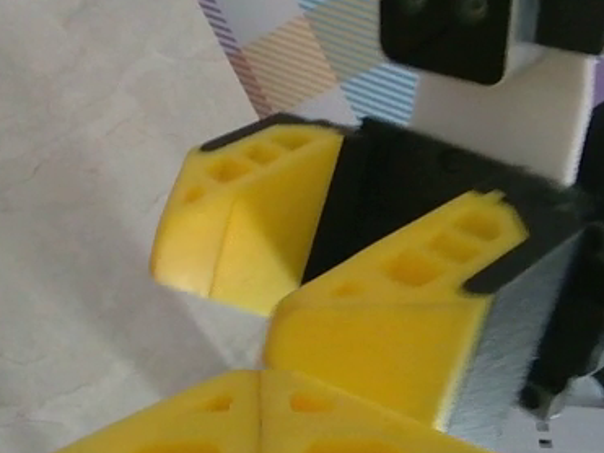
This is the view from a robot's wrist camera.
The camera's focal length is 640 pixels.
[INFO] the spot at <275, 43> depth: 0.712 m
[INFO] farther one between the spot at <526, 388> and the spot at <49, 201>: the spot at <49, 201>
[INFO] the spot at <435, 398> depth (from camera): 0.120 m
[INFO] 3D dist the spot at <539, 15> to the spot at <435, 398>: 0.098 m
[INFO] lens-to-spot at <598, 214> distance: 0.167 m
[INFO] the spot at <539, 15> depth: 0.158 m
[INFO] depth at the spot at <48, 93>: 0.441 m
